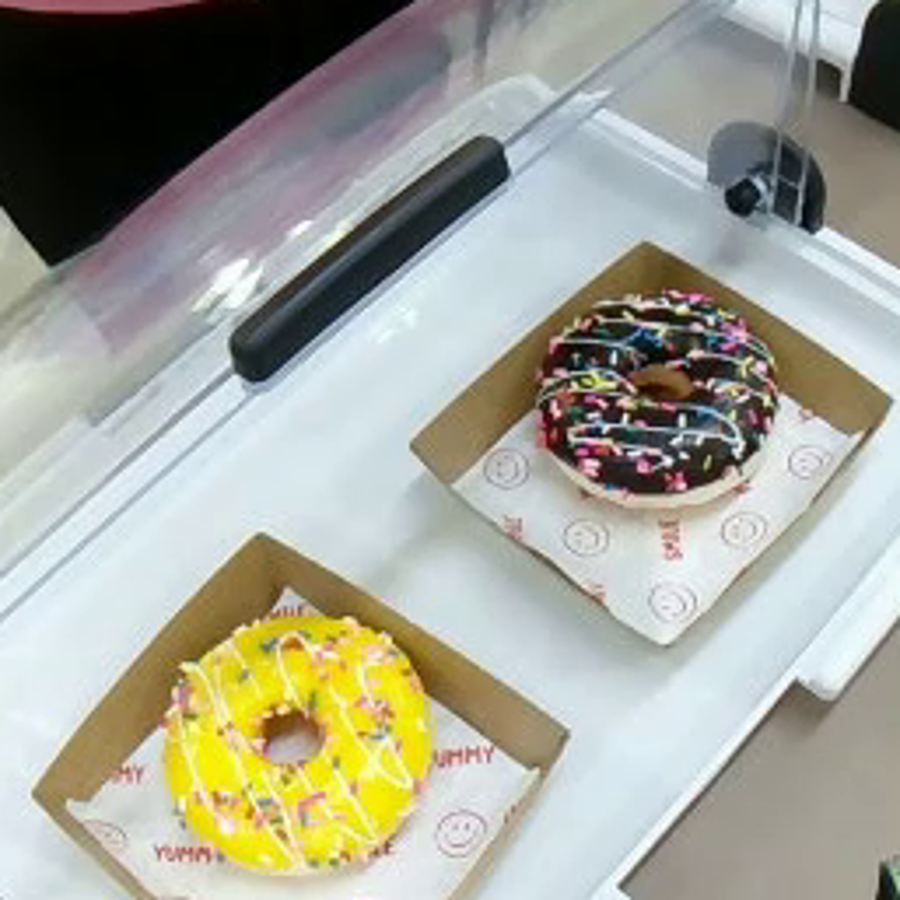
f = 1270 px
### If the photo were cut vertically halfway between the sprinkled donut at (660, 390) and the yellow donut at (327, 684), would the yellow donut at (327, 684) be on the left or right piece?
left

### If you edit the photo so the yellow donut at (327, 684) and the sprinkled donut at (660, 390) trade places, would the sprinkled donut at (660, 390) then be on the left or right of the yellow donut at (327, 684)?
left

